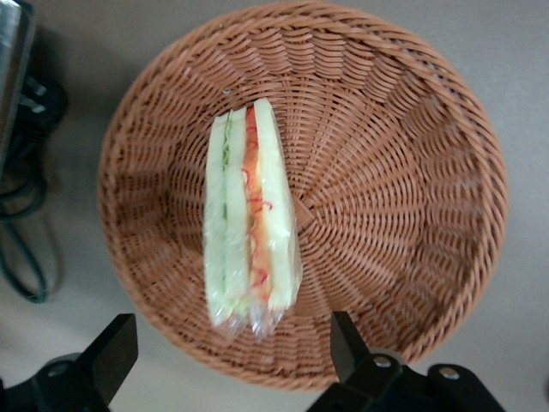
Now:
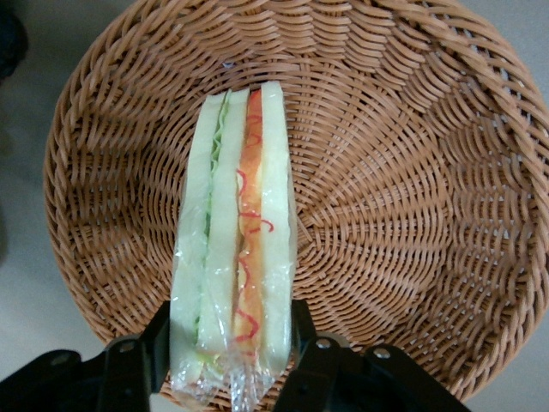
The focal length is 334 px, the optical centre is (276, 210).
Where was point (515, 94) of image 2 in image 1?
[442, 78]
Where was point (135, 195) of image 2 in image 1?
[167, 206]
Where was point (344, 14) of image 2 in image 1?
[308, 41]
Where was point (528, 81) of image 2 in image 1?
[449, 67]
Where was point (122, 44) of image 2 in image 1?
[149, 89]
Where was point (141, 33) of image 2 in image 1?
[162, 79]
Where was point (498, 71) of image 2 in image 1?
[426, 64]
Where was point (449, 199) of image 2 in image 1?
[417, 166]
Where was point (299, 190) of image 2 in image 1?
[298, 179]
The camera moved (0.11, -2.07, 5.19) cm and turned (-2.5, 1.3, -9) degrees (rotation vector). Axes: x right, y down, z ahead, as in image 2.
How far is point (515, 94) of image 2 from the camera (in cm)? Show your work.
Same point in image 1: (442, 78)
Lens distortion: small
Without the rotation = (442, 78) rotated by (2.5, -1.3, 9) degrees = (455, 90)
Parallax in x = 455 - 515 = -60 px
Pixels from centre = 455 - 276 = 179 px
Depth = (focal length * move right - pixels from centre * move ahead) / parallax = (334 * 0.11 - 179 * 5.19) / (-60) = (36.74 - 929.01) / (-60) = -892.27 / (-60) = 14.9 cm
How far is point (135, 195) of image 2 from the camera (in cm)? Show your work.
Same point in image 1: (167, 206)
Lens distortion: small
Without the rotation = (167, 206) rotated by (2.5, -1.3, 9) degrees = (161, 174)
Parallax in x = 161 - 135 = 26 px
Pixels from centre = 161 - 276 = -115 px
Depth = (focal length * move right - pixels from centre * move ahead) / parallax = (334 * 0.11 - (-115) * 5.19) / 26 = (36.74 - (-596.85)) / 26 = 633.59 / 26 = 24.4 cm
